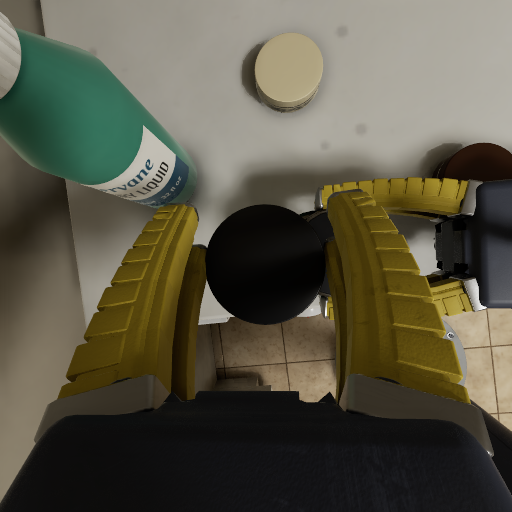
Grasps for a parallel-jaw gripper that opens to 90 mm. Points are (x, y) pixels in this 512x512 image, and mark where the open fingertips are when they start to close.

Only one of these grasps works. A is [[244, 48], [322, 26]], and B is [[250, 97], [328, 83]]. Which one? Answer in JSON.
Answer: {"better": "B", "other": "slips"}

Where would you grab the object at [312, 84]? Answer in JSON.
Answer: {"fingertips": [[249, 79], [327, 78]]}

